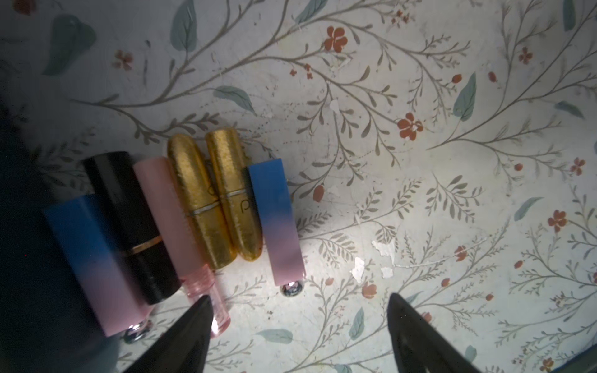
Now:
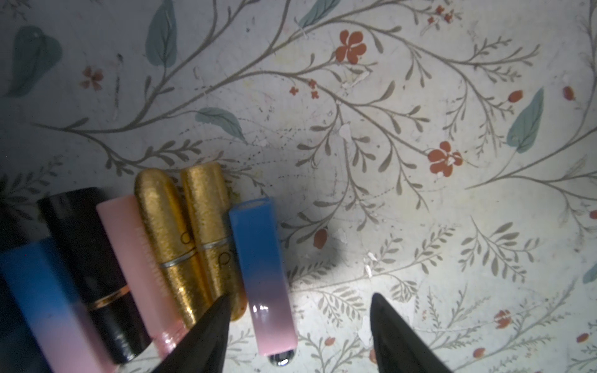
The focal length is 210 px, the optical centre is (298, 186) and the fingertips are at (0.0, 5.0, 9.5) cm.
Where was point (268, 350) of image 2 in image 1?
[282, 281]
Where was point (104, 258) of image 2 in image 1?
[139, 211]
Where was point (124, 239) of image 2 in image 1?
[158, 193]
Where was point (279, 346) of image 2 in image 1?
[292, 277]
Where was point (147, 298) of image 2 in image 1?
[177, 245]
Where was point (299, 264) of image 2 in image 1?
[302, 216]
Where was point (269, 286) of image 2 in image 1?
[282, 229]
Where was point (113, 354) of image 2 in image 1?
[148, 295]
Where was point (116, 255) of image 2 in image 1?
[150, 207]
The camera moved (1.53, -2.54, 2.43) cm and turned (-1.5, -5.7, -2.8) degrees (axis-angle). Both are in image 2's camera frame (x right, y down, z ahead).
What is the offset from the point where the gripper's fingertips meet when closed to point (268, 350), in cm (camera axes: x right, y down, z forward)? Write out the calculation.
Match in image 1: (282, 281)
Lens distortion: small
Corrected for the turn = (282, 281) rotated by (1.5, 5.7, 2.8) degrees = (299, 274)
Disparity in y = 274 - 350 = -76 px
Pixels from centre = 274 - 186 = 88 px
Depth = (focal length × move down - pixels from centre × move ahead) / disparity = (210 × (-2.54) - 88 × 2.43) / (-76) = (-533.4 - 213.84) / (-76) = -747.24 / (-76) = 9.8 cm
Right of the camera ≈ -1.4 cm
Down from the camera ≈ 7.2 cm
Offset = (right, down, depth) - fingertips = (-1.4, 7.2, 9.8) - (0.0, 5.0, 9.5) = (-1.4, 2.2, 0.3) cm
Between the fingers? no
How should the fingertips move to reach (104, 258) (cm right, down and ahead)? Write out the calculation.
Match in image 1: (139, 211)
Lens distortion: small
Corrected for the turn = (139, 211) rotated by (1.5, 5.7, 2.8) degrees = (169, 197)
Disparity in x = 169 - 104 = 65 px
Pixels from centre = 169 - 298 = -129 px
Depth = (focal length × move right - pixels from centre × move ahead) / disparity = (210 × 1.53 - (-129) × 2.43) / 65 = (321.3 - (-313.47)) / 65 = 634.77 / 65 = 9.8 cm
Right of the camera ≈ -9.1 cm
Down from the camera ≈ 3.2 cm
Offset = (right, down, depth) - fingertips = (-9.1, 3.2, 9.8) - (0.0, 5.0, 9.5) = (-9.1, -1.8, 0.3) cm
Between the fingers? no
